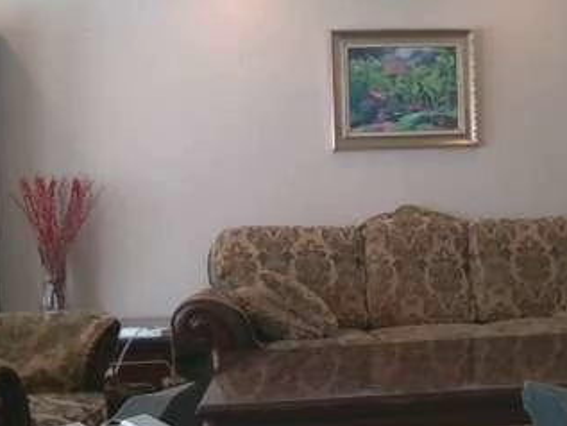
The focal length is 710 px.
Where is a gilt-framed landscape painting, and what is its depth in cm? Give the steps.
Location: (405, 88)
Edges: (334, 91), (475, 88)
Size in pixels = sqrt((475 - 334)^2 + (91 - 88)^2) = 141 px
Actual size ≈ 74.8 cm
Depth = focal length * actual size / size in pixels = 710 * 74.8 / 141 = 376.7 cm
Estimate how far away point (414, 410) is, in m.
1.66
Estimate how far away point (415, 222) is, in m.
3.49
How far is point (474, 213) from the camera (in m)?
3.73
